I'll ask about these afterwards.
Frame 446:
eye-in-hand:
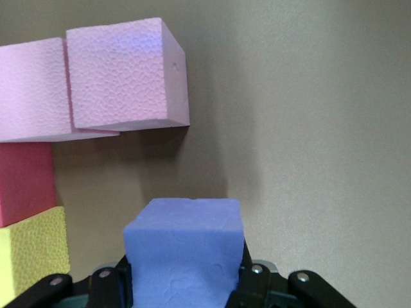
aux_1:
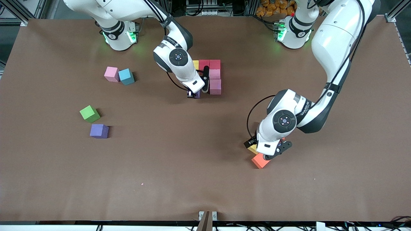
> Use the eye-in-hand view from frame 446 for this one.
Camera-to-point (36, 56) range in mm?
About 161 mm from the camera.
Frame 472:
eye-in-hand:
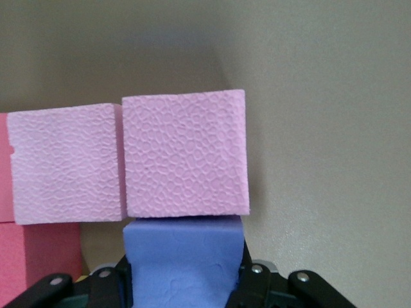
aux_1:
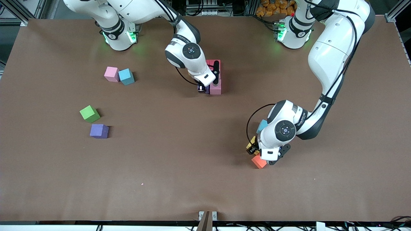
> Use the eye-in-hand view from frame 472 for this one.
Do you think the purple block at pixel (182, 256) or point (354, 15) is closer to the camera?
the purple block at pixel (182, 256)
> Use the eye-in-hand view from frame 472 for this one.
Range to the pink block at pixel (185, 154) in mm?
120 mm from the camera.
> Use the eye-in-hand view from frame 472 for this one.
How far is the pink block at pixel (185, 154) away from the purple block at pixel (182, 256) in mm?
It's about 50 mm.
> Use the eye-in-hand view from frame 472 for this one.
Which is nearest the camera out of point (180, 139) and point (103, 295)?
Looks like point (103, 295).
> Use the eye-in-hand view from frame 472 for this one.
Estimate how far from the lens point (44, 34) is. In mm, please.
Roughly 193 mm from the viewpoint.
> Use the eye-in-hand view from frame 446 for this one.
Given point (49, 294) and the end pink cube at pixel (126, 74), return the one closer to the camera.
Should be point (49, 294).
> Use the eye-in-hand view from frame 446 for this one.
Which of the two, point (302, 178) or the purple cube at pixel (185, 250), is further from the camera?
I think point (302, 178).
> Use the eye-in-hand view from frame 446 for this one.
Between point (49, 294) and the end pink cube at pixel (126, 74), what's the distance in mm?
Approximately 115 mm.
